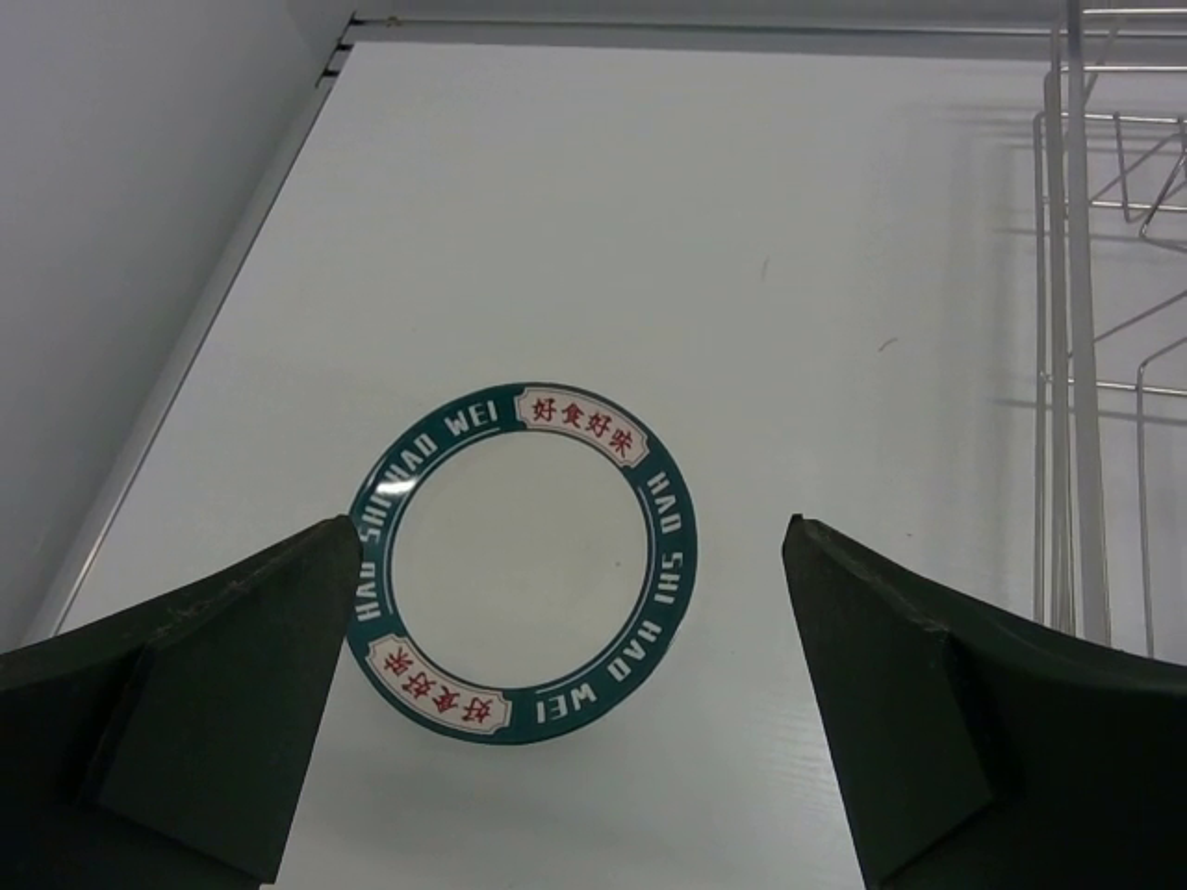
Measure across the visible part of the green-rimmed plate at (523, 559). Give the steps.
Physical size ≈ 17.9 cm
Edges: (523, 384), (523, 742)
Size in the image = 742 - 384 = 358 px
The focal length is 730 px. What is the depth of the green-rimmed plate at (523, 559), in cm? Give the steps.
Depth = focal length × physical size / size in the image = 730 × 17.9 / 358 = 36.5 cm
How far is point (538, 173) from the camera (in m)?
0.48
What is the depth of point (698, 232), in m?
0.43
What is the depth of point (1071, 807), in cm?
6.2
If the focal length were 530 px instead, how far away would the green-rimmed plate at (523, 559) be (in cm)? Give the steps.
Depth = focal length × physical size / size in the image = 530 × 17.9 / 358 = 26.5 cm
